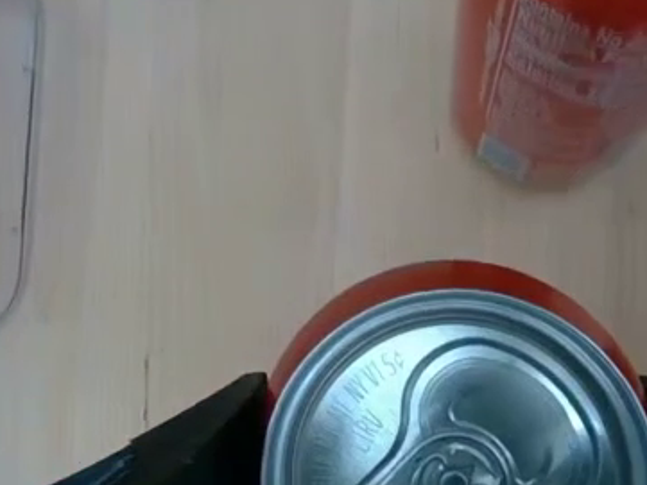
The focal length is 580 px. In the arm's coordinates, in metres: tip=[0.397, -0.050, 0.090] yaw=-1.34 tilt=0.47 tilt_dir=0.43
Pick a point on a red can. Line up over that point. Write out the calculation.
Red can: pixel (456, 459)
Spot straight below the gripper: (426, 406)
Offset right in the picture ≈ 0.005 m
Offset up in the picture ≈ -0.006 m
Picture right, in the arm's axes = (cos(yaw), sin(yaw)) = (cos(-1.34), sin(-1.34)) = (0.229, -0.973)
Picture up, in the arm's axes = (-sin(yaw), cos(yaw)) = (0.973, 0.229)
Move = offset right × picture right + offset up × picture up = 0.005 × (0.229, -0.973) + (-0.006) × (0.973, 0.229) = (-0.005, -0.006) m
New position = tip + move = (0.397, -0.050) + (-0.005, -0.006) = (0.392, -0.056) m
Length of the move = √((-0.005)² + (-0.006)²) = 0.008 m
Lined up already (within 0.02 m)? 0.008 < 0.02, so yes
